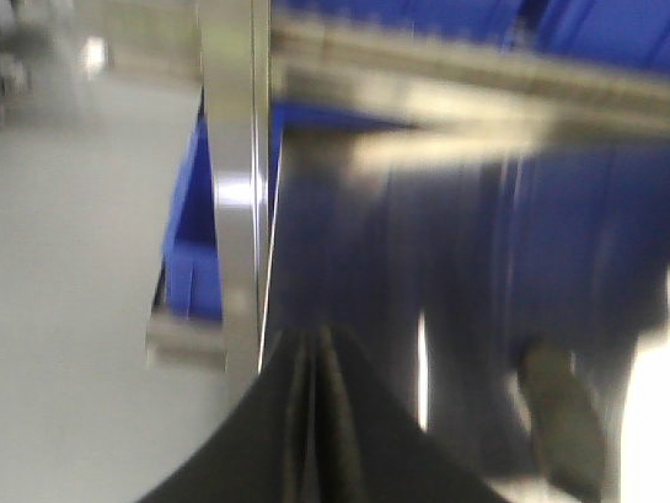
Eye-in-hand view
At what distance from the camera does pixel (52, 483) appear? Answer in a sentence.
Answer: Pixel (52, 483) lies at roughly 1.14 meters from the camera.
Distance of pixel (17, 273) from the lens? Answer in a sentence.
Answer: In this image, the depth of pixel (17, 273) is roughly 1.51 meters.
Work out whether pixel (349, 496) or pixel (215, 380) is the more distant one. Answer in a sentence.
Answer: Of the pair pixel (349, 496) and pixel (215, 380), the one farther out is pixel (215, 380).
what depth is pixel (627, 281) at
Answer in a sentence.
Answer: The z-distance from the camera to pixel (627, 281) is 0.49 meters.
